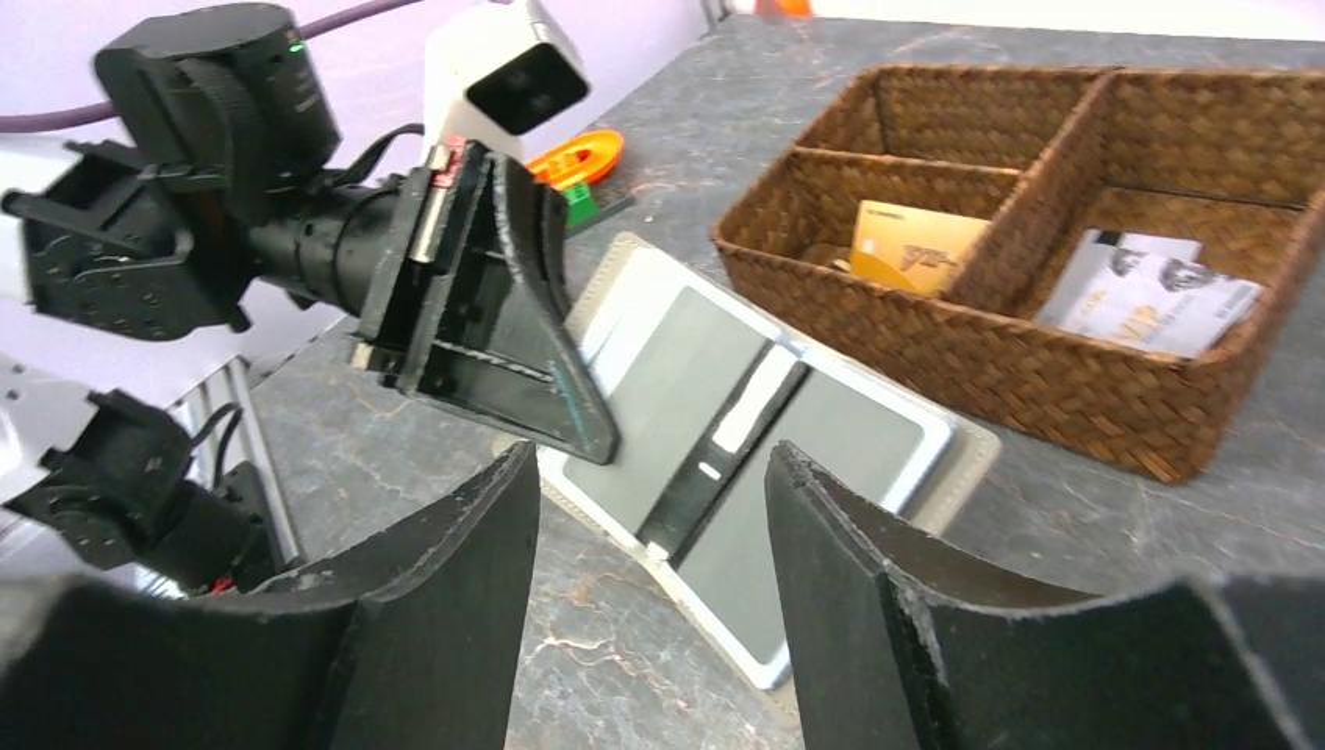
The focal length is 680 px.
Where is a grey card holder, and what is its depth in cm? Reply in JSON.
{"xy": [719, 383], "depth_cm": 23.6}
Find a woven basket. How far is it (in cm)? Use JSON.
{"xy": [1185, 152], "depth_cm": 36.7}
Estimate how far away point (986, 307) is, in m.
0.35
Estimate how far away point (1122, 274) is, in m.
0.36
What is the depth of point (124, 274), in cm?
27.9
